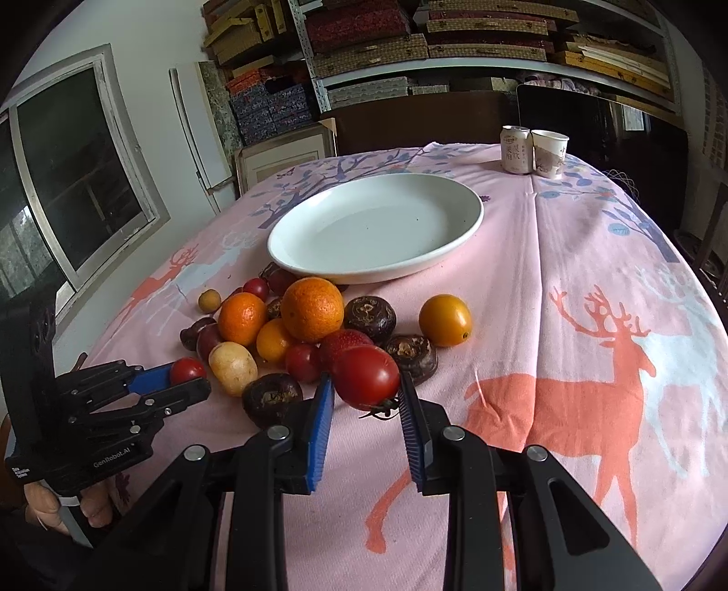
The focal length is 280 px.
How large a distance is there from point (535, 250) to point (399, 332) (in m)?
0.177

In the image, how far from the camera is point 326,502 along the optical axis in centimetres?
12.9

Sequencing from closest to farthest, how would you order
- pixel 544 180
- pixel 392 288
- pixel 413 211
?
pixel 392 288, pixel 413 211, pixel 544 180

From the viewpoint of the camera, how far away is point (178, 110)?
95.8cm

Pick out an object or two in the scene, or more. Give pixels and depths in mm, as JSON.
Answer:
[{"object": "plate", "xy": [375, 227], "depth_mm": 344}, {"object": "larger red tomato", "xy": [366, 374], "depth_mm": 112}]

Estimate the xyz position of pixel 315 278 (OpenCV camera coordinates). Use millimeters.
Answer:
(-36, -22, 196)

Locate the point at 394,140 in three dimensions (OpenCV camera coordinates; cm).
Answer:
(13.2, -79.7, 113.8)

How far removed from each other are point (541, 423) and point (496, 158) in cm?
56.7

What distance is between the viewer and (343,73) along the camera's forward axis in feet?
3.197

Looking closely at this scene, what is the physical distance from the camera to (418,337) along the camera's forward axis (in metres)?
0.188

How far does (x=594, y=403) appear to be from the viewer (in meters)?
0.129

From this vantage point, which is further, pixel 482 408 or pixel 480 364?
pixel 480 364

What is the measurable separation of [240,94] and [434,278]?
1.775m

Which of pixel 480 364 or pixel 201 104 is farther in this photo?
pixel 201 104

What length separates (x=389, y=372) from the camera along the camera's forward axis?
11.4 cm

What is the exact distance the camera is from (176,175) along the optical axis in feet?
3.620

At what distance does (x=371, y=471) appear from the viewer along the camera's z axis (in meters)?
0.141

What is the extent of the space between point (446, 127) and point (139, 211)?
155.0cm
